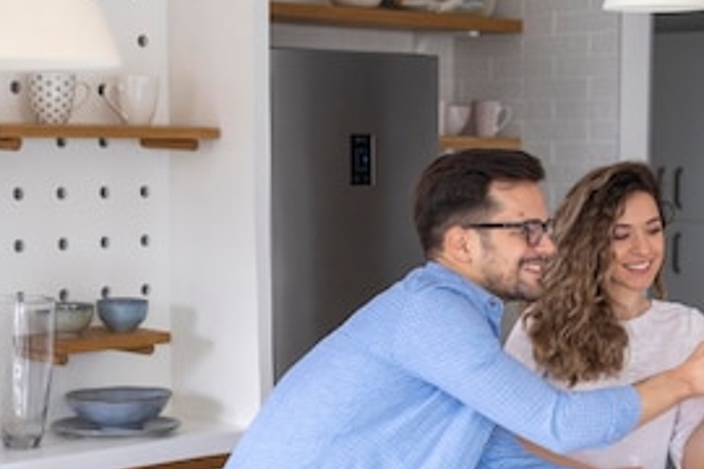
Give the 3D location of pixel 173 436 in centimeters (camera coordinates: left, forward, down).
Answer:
(48, 477, 55)

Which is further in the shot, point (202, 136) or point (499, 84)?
point (499, 84)

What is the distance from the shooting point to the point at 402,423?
10.3ft

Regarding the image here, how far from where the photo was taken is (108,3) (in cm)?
503

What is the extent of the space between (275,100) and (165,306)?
709 mm

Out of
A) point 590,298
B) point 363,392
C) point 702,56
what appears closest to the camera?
point 363,392

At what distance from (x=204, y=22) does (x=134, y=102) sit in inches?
14.1

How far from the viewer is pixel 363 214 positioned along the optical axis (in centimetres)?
558

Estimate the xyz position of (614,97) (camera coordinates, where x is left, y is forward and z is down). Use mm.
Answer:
(-913, 6140, -478)

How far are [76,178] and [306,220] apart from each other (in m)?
0.78

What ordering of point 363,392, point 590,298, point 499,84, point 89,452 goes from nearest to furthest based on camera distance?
point 363,392, point 590,298, point 89,452, point 499,84

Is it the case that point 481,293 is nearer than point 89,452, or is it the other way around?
point 481,293

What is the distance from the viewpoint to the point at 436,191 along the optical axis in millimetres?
3248

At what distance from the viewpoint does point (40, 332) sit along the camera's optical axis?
14.6ft

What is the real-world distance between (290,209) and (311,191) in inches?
3.7

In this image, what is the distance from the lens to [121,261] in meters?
5.10

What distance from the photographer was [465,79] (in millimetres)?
6608

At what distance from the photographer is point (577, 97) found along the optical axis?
625 centimetres

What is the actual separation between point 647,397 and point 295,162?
2.51 metres

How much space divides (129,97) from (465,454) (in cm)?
202

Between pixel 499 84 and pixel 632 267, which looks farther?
pixel 499 84

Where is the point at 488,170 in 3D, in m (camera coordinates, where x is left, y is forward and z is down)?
(-0.25, 3.22, -0.12)

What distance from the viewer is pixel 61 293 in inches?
195
